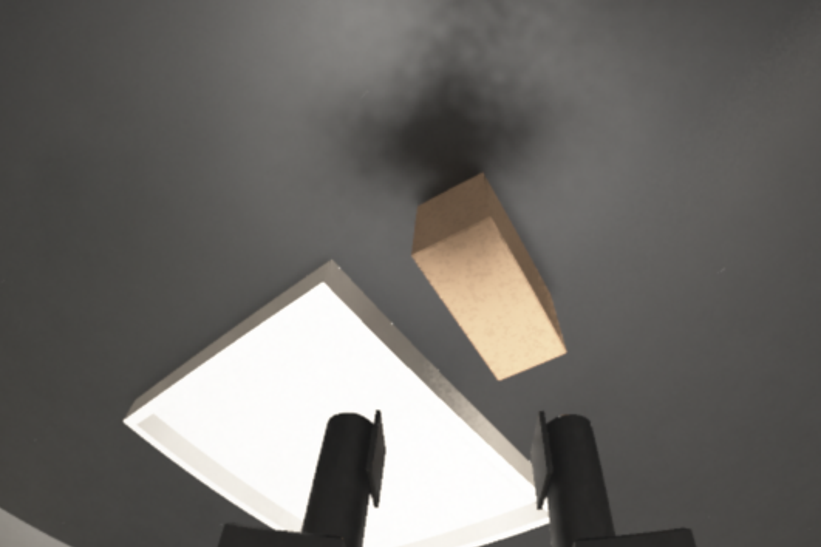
**Question:** Could you tell me how far to the left or right the tray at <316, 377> is from the fingers?
**Answer:** 3.3 in left.

**Question:** Could you tell me how far to the left or right the box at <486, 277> is from the fingers?
**Answer:** 0.5 in right.

**Question:** By how much should the gripper move forward to bring its tips level with the box?
**Answer:** 4.0 in.

**Question:** Give the along-axis distance from the fingertip plane to the spot at <633, 107>.
**Answer:** 6.0 in.

**Question:** Gripper pointing at the spot at <633, 107> with under 1.6 in of offset from its axis?
**Answer:** No.

